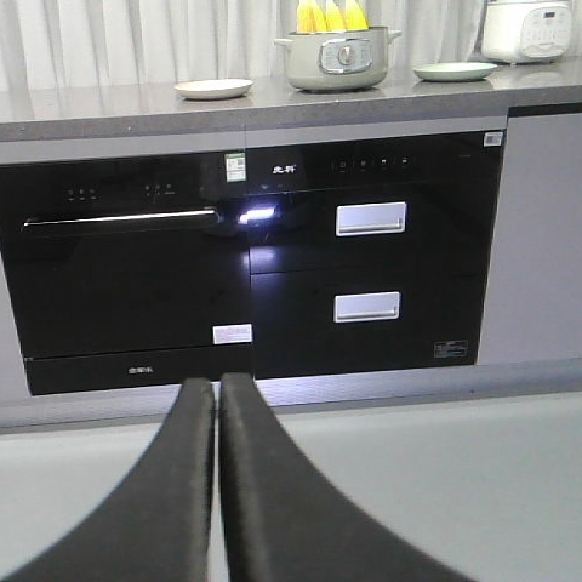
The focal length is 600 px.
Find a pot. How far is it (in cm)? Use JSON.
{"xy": [340, 60], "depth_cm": 135.9}
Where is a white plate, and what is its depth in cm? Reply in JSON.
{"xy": [216, 87], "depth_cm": 148.7}
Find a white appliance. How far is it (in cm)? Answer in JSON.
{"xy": [525, 30], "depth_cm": 166.0}
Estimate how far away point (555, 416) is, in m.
1.54
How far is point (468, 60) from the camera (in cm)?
189.3
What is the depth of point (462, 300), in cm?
152.5
